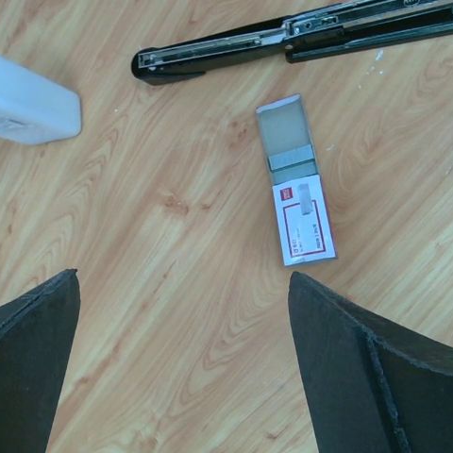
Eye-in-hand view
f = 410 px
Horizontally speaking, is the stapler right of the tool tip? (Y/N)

Y

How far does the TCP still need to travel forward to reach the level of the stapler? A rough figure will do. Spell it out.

twenty-three centimetres

